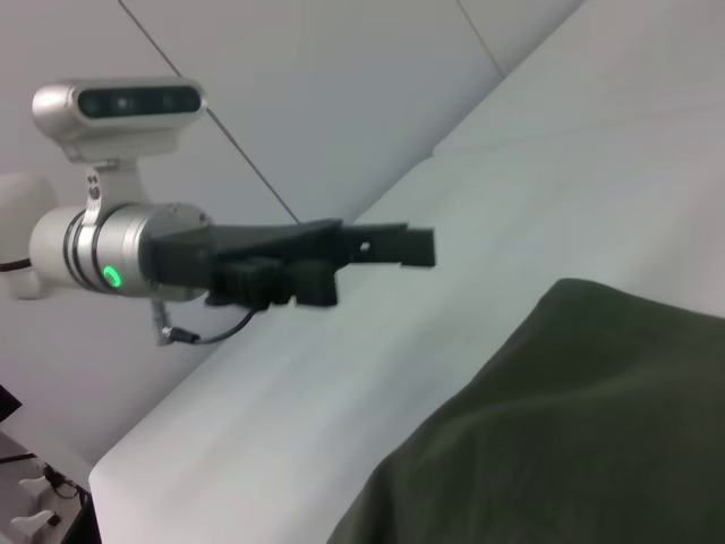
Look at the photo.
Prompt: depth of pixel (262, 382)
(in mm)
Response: I'd estimate 704 millimetres.

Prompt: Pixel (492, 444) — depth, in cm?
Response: Estimated at 31.5 centimetres.

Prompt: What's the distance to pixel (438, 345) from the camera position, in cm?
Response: Close to 53.4 centimetres.

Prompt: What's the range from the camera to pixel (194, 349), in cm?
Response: 89.7 centimetres or so.

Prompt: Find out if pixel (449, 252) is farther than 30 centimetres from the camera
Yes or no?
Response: Yes

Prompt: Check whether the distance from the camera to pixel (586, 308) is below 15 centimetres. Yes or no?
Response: No

